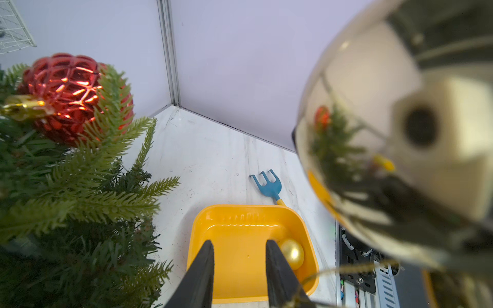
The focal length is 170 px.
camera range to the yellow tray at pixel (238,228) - 42.6 centimetres
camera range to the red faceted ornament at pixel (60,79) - 9.4 centimetres
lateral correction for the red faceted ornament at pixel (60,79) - left
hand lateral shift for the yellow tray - left 0.9 centimetres
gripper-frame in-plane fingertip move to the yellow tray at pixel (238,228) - left 0.9 centimetres, then down 26.2 centimetres
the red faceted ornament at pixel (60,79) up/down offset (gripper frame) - up 7.8 centimetres
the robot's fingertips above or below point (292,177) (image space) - below
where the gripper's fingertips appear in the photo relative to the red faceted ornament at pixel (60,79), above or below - below
